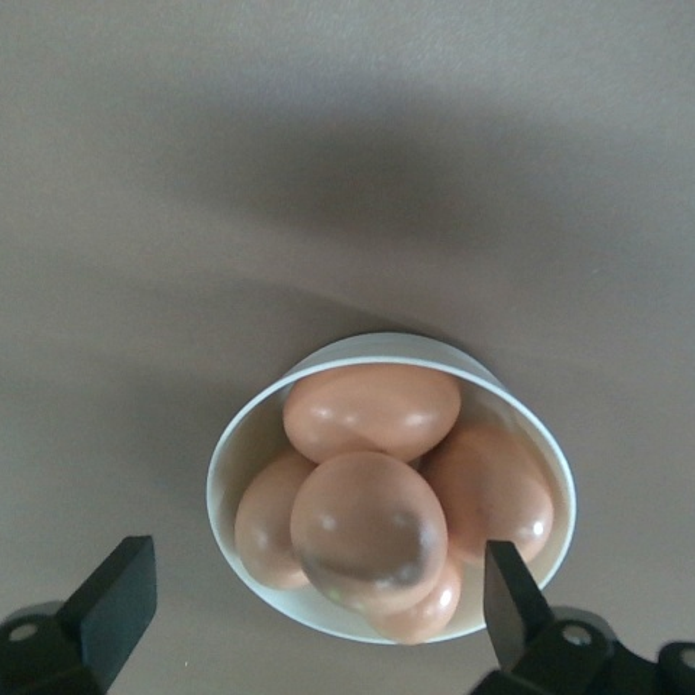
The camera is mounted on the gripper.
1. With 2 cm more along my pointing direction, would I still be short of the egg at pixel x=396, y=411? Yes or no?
no
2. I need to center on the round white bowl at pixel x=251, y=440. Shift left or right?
left
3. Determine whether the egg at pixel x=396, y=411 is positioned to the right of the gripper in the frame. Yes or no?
yes
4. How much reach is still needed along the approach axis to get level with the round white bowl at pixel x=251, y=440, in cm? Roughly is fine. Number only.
3
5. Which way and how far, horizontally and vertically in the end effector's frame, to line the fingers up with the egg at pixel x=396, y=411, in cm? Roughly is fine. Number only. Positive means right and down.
[2, -4]
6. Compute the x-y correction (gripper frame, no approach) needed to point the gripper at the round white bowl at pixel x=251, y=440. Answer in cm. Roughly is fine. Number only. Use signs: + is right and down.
[-3, -3]
